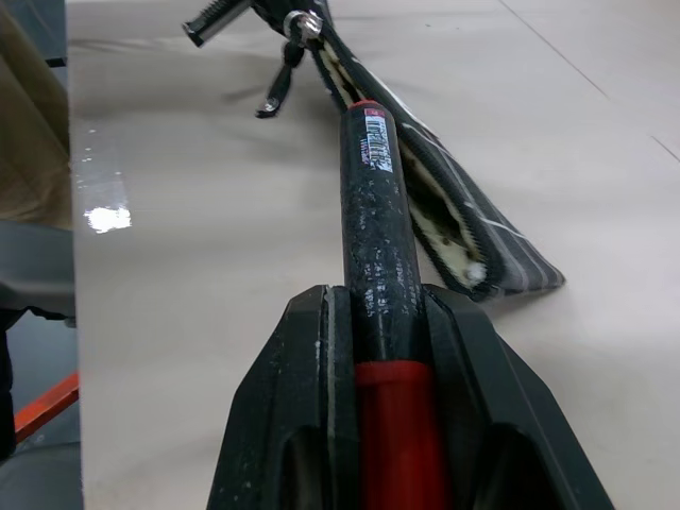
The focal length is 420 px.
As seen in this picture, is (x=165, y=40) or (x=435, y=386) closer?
(x=435, y=386)

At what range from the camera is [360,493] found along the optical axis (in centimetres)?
6.2

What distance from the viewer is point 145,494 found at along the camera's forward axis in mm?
169

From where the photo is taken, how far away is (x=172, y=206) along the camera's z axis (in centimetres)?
24.8

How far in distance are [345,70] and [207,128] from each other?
102mm

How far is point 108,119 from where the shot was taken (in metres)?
0.29

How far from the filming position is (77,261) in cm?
22.4

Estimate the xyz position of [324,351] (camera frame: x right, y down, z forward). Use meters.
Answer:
(-0.002, 0.016, 0.069)

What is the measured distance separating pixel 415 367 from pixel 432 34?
375 millimetres

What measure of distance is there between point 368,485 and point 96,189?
0.823ft

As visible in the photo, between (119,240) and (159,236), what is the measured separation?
0.02m

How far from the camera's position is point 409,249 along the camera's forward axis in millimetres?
97

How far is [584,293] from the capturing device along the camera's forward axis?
0.23m

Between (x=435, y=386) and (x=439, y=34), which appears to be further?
(x=439, y=34)

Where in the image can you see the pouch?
(468,230)

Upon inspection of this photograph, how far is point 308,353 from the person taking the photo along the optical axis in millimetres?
67

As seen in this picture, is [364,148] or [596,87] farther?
[596,87]

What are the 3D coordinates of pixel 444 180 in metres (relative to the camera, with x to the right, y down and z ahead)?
(0.053, -0.036, 0.202)
